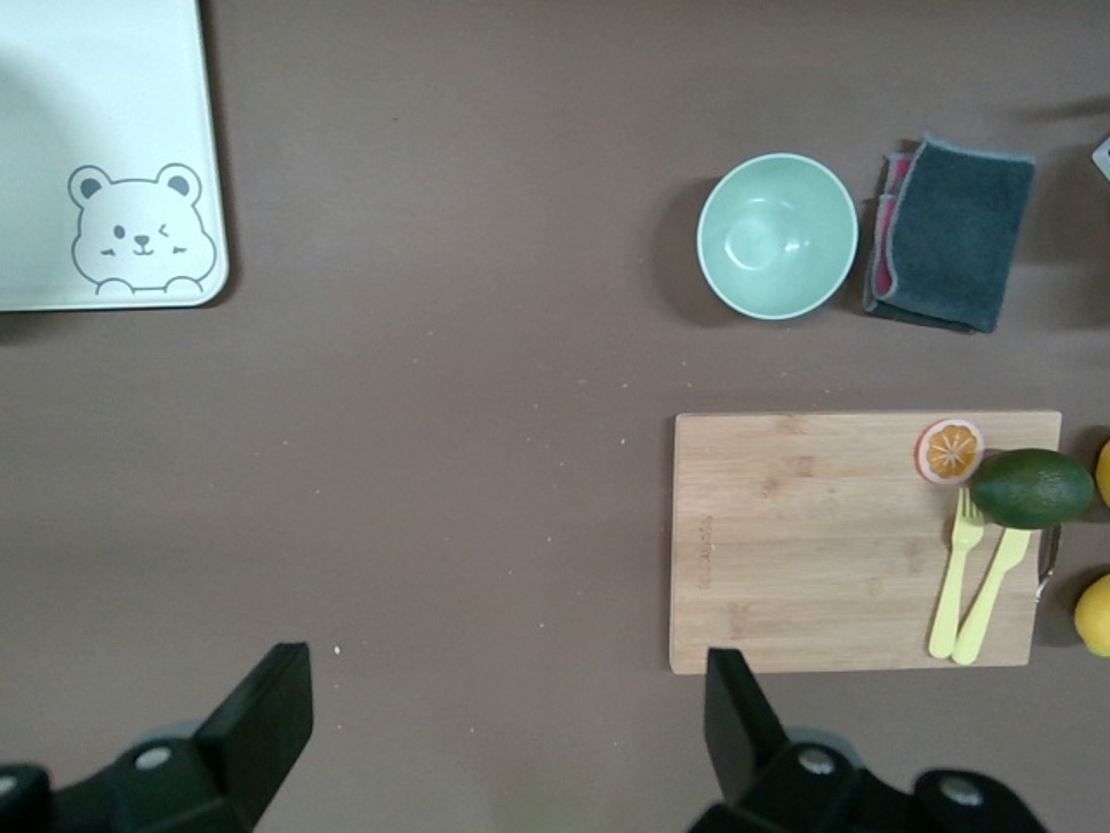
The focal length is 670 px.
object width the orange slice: 57 millimeters
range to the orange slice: 564 millimeters
